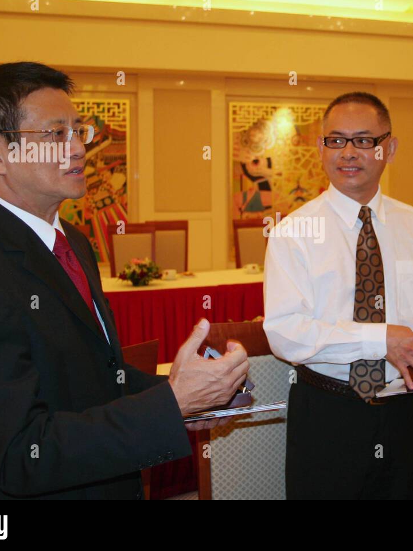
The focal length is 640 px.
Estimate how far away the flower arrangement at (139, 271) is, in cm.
489.5
